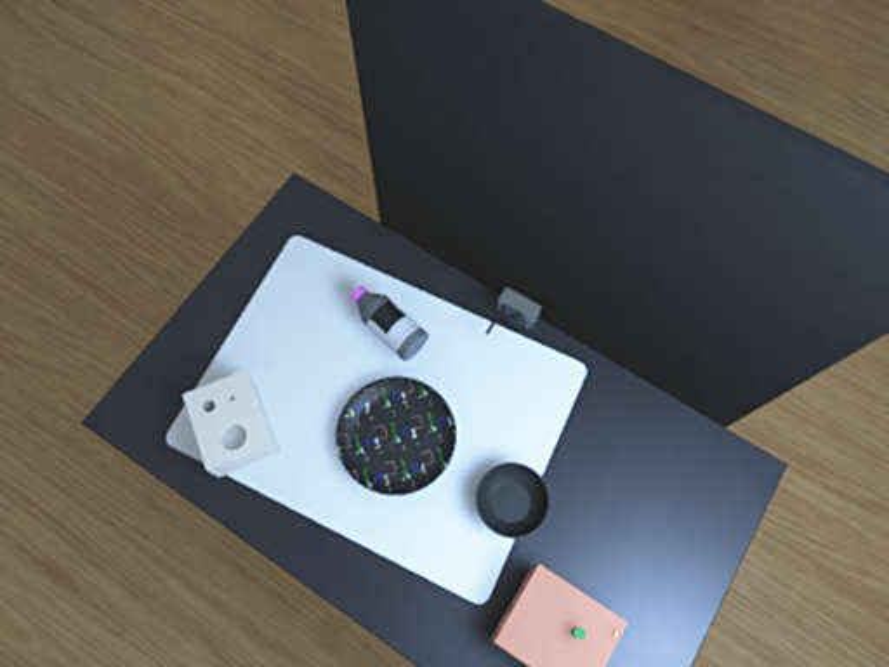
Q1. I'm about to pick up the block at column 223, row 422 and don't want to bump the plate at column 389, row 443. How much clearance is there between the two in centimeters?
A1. 9

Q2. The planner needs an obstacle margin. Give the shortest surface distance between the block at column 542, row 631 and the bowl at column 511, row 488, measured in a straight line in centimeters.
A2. 4

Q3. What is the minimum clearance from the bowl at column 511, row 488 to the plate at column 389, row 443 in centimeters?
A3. 6

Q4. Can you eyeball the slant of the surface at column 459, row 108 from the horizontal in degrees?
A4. 90

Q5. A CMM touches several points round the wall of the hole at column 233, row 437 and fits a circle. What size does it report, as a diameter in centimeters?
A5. 4

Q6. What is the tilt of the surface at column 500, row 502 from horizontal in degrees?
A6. 2

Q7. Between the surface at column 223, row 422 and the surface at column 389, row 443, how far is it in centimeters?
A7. 25

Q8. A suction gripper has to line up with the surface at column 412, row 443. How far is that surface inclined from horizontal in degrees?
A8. 0

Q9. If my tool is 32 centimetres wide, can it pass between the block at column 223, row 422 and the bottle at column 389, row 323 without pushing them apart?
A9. no

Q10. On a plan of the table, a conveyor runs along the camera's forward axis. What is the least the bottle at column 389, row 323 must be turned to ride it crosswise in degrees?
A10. 44

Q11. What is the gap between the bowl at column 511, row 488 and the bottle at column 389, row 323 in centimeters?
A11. 22

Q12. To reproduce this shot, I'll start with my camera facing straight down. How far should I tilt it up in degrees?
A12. 20

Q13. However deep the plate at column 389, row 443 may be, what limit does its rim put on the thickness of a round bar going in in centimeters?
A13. 18

